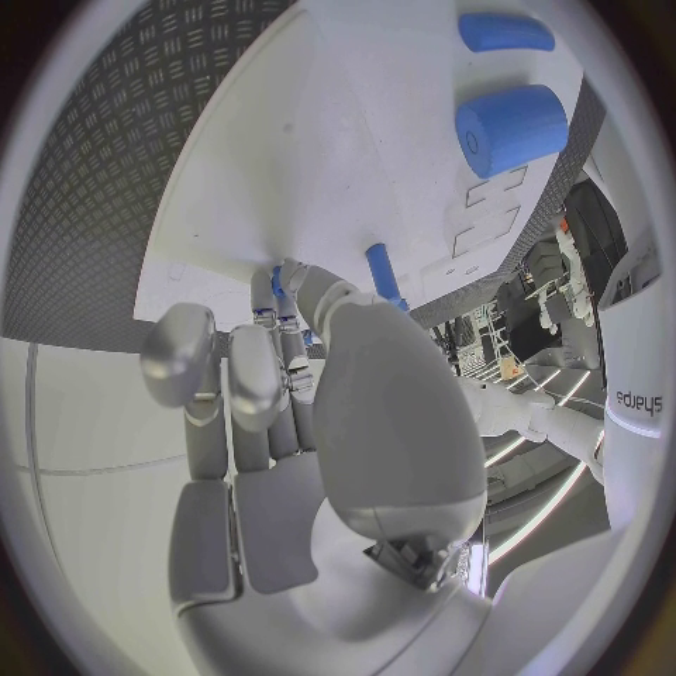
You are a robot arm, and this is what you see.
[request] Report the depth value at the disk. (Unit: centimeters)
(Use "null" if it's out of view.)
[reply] null
[request] Tell me the distance between the camera and the upright blue peg. (Unit: centimeters)
(Use "null" if it's out of view.)
[reply] Around 13.7 cm
[request] Checking: how far is the point at 264,189 from my camera right now in centimeters?
[reply] Around 8.0 cm
